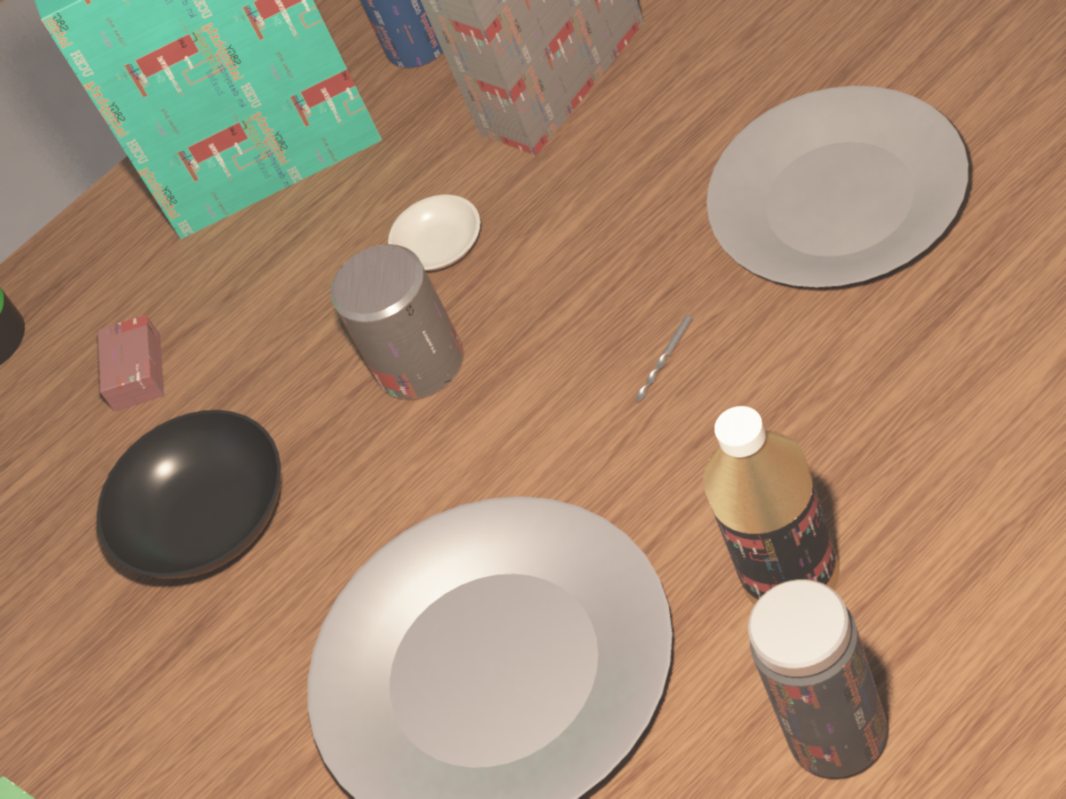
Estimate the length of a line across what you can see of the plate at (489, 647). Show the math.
Physical span: about 26.4 cm
Edge pixels: (314, 647), (670, 647)
Span in pixels = 670 - 314 = 356 px
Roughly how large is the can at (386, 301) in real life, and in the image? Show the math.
Physical span: about 12.5 cm
Edge pixels: (361, 251), (432, 392)
Span in pixels = sqrt((432 - 361)^2 + (392 - 251)^2) = 158 px
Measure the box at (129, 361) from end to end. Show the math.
Physical span: about 7.3 cm
Edge pixels: (127, 321), (133, 405)
Span in pixels = sqrt((133 - 127)^2 + (405 - 321)^2) = 84 px
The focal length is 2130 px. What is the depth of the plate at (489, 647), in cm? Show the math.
Distance from the camera = focal length * physical span / span in pixels = 2130 * 26.4 / 356 = 158.0 cm
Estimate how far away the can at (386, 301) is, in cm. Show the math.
Distance from the camera = focal length * physical span / span in pixels = 2130 * 12.5 / 158 = 168.5 cm
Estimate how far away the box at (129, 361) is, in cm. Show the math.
Distance from the camera = focal length * physical span / span in pixels = 2130 * 7.3 / 84 = 185.1 cm
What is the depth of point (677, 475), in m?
1.57
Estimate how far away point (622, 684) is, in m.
1.47
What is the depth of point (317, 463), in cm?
166.8
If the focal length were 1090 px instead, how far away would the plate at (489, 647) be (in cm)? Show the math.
Distance from the camera = focal length * physical span / span in pixels = 1090 * 26.4 / 356 = 80.8 cm
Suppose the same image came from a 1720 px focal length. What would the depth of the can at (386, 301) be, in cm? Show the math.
Distance from the camera = focal length * physical span / span in pixels = 1720 * 12.5 / 158 = 136.1 cm
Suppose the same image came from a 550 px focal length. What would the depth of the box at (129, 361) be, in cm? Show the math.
Distance from the camera = focal length * physical span / span in pixels = 550 * 7.3 / 84 = 47.8 cm
